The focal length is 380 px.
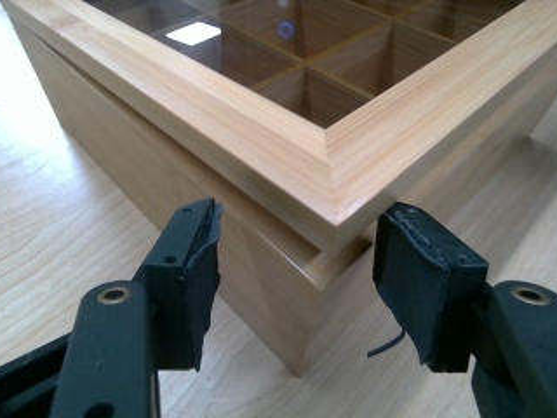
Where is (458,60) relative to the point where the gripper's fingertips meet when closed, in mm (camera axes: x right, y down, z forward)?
(51, -54, 6)

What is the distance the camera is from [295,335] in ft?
0.390

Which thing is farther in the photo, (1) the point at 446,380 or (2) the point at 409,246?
(1) the point at 446,380

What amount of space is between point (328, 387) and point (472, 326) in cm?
9.9

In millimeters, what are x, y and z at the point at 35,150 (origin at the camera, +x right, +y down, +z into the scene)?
(-157, -38, 238)

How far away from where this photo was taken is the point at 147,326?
0.060 meters

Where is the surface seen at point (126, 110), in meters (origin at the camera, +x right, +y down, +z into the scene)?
(-0.058, -0.037, 0.141)

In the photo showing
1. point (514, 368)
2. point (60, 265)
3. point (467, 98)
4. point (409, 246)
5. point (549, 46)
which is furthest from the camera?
point (60, 265)

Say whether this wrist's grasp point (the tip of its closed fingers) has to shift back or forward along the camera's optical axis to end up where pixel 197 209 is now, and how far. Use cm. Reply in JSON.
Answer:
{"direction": "back", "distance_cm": 2.4}

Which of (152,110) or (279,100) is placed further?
(279,100)

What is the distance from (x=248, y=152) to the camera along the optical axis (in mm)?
87

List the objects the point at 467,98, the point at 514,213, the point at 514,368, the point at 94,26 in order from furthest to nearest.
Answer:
the point at 514,213, the point at 94,26, the point at 467,98, the point at 514,368

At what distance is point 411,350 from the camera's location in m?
0.166

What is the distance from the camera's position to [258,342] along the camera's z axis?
0.164m

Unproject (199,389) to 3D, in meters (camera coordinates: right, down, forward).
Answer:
(-0.032, 0.073, 0.151)

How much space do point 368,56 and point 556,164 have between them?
146 millimetres

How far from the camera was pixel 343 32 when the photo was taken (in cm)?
22.6

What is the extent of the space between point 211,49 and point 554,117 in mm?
247

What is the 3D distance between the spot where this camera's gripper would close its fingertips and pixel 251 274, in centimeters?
1.9

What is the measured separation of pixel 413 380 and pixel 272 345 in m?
0.060

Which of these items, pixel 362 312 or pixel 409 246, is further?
pixel 362 312

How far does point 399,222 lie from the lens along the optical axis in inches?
3.35

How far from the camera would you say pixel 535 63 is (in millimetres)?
126

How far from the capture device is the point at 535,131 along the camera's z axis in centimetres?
26.8

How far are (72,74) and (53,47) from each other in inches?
0.66

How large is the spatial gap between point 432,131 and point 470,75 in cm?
3.3

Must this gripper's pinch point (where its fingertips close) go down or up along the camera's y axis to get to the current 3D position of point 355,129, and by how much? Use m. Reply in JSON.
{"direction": "up", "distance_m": 0.027}
